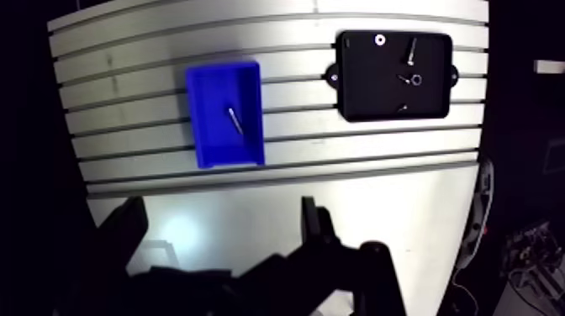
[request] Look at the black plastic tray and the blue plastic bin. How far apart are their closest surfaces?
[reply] 12.1 cm
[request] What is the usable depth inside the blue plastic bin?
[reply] 7.0 cm
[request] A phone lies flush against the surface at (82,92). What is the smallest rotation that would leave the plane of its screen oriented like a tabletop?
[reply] 0 deg
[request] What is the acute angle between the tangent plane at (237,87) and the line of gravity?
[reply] 85 deg
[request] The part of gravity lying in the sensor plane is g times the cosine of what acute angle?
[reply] 68 deg
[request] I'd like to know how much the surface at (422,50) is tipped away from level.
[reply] 1 deg
